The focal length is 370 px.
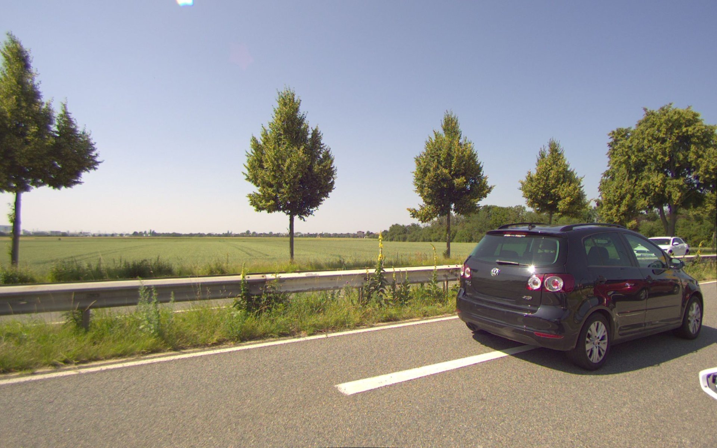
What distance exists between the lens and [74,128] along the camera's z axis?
55.0 feet

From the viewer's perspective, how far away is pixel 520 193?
34765 mm

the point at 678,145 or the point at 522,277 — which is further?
the point at 678,145

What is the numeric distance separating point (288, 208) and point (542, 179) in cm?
2377

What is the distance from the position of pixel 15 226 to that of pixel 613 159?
55.0 meters

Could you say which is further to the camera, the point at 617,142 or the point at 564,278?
the point at 617,142

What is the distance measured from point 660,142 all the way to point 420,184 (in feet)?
110

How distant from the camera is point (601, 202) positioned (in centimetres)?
4103

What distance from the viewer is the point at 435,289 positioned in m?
7.06

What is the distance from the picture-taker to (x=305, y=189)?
68.3 ft

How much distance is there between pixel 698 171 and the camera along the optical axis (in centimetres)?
4034

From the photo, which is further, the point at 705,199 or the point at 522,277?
the point at 705,199

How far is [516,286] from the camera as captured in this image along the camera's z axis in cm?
399

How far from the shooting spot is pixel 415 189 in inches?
1137

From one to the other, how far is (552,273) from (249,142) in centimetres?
1986

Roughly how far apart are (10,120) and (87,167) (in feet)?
9.80

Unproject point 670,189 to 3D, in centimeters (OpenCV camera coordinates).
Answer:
(3469, -404, 4124)

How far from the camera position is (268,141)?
20.0m

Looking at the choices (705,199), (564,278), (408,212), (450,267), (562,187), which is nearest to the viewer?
(564,278)

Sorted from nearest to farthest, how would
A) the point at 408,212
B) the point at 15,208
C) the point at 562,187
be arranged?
the point at 15,208 → the point at 408,212 → the point at 562,187

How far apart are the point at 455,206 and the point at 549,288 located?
948 inches

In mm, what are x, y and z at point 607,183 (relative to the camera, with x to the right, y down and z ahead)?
(27086, -4566, 40450)

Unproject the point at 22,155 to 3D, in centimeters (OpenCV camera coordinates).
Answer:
(-1305, -264, 1419)
